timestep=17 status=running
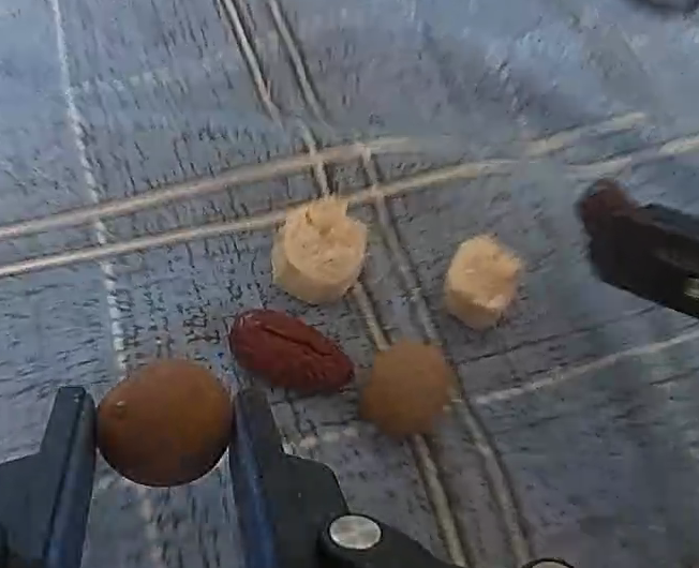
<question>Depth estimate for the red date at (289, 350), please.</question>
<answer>The red date at (289, 350) sits about 0.160 m away.</answer>
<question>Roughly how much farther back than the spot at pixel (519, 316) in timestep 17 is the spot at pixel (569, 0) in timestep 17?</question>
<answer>That's about 0.099 m.</answer>
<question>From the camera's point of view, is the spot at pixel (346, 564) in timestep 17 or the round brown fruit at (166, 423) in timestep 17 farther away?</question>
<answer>Farther: the round brown fruit at (166, 423) in timestep 17</answer>
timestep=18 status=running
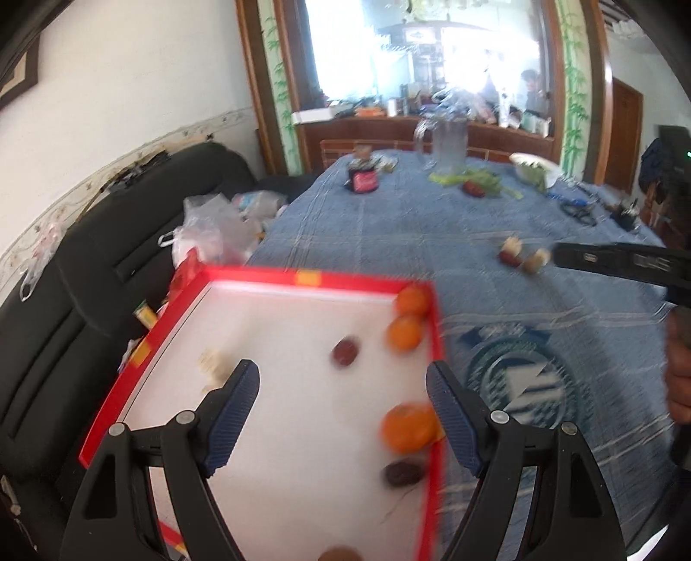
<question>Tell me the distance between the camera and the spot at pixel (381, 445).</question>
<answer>Roughly 0.158 m from the viewpoint.</answer>
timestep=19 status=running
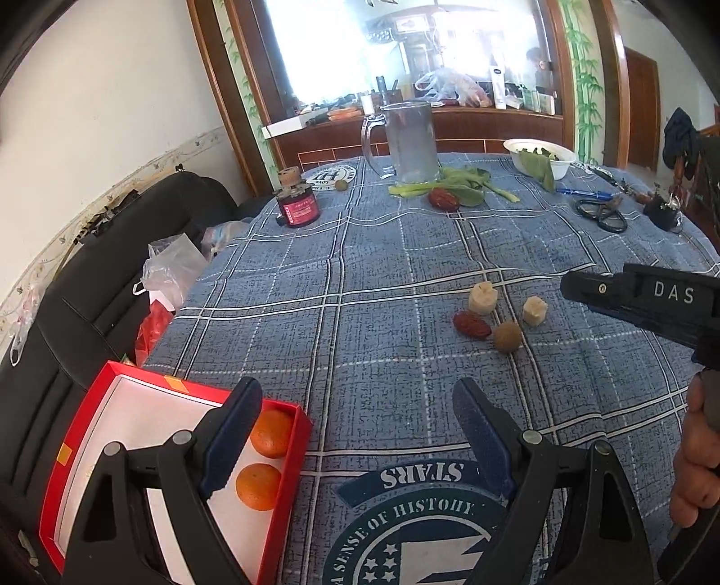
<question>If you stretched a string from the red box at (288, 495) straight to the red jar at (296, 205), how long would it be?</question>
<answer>Estimated: 0.367 m.</answer>
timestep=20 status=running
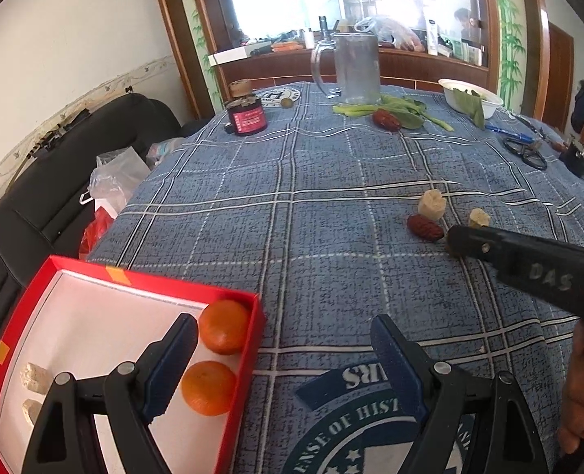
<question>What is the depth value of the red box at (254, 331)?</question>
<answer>Roughly 0.129 m.</answer>
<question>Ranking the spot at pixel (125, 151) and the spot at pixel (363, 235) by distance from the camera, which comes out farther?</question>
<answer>I think the spot at pixel (125, 151).</answer>
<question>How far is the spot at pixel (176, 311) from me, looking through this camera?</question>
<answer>About 0.159 m.</answer>
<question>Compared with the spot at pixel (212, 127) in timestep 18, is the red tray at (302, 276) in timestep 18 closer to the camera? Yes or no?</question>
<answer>yes</answer>
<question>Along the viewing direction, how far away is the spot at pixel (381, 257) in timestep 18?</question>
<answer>Looks like 0.329 m.</answer>
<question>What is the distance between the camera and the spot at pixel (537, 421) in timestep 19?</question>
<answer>Maybe 0.143 m.</answer>
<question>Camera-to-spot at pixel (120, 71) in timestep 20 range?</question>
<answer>Depth: 0.896 m.</answer>
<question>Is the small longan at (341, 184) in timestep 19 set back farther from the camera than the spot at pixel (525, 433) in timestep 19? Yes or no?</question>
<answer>yes</answer>
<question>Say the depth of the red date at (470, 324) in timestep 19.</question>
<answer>Looks like 0.199 m.</answer>
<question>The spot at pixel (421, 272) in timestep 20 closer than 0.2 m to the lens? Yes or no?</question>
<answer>yes</answer>
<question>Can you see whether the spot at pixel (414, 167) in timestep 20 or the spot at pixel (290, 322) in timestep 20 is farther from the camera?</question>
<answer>The spot at pixel (414, 167) in timestep 20 is further away.</answer>
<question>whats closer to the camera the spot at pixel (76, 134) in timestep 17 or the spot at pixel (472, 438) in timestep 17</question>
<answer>The spot at pixel (472, 438) in timestep 17 sits closer.</answer>
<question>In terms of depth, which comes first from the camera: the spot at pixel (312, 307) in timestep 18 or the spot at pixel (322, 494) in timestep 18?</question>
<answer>The spot at pixel (322, 494) in timestep 18 is closer.</answer>
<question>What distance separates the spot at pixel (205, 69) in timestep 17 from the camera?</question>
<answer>0.228 m.</answer>
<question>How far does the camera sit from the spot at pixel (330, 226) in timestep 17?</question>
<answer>Roughly 0.180 m from the viewpoint.</answer>
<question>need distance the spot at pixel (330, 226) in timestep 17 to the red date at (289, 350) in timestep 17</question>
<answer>Straight line: 0.039 m.</answer>
